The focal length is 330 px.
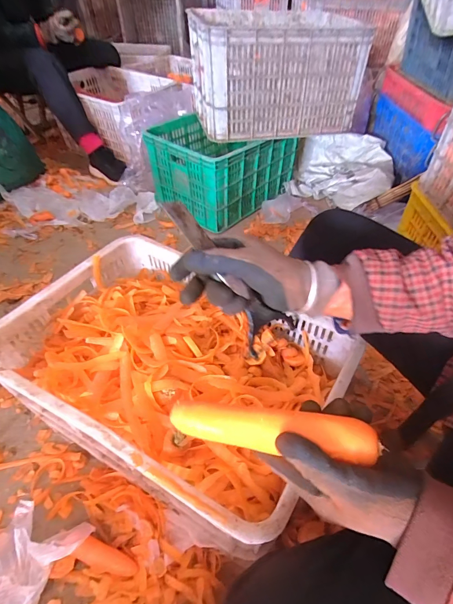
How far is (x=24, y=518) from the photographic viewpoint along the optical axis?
0.585 metres

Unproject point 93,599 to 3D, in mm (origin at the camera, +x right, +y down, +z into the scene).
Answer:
(-202, 462, 508)

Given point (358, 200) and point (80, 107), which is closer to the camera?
point (358, 200)

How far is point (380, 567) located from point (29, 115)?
2.351 m

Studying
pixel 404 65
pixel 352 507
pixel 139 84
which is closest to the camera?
pixel 352 507

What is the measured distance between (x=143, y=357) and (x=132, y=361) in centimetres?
1.7

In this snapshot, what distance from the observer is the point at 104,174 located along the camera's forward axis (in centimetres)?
145.6

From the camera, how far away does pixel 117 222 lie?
4.041 feet

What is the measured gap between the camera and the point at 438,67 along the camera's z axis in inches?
43.03

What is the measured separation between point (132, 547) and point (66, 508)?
0.147 m

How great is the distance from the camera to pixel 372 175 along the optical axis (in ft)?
3.796

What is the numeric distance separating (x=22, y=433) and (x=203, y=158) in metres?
0.834

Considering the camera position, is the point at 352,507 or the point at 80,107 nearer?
the point at 352,507

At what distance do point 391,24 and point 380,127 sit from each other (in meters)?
0.615

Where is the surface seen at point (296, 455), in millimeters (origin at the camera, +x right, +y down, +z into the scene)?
(57, 124, 255)

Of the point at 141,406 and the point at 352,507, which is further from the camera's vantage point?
the point at 141,406

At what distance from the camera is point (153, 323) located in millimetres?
580

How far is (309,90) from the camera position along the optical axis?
101.5cm

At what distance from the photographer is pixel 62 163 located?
1581 millimetres

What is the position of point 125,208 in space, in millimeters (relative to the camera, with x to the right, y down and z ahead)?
(-361, -335, 1261)

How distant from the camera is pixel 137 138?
1.319 m

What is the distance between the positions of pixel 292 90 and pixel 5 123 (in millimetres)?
1076

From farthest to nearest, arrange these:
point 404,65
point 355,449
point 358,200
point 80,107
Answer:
1. point 80,107
2. point 404,65
3. point 358,200
4. point 355,449
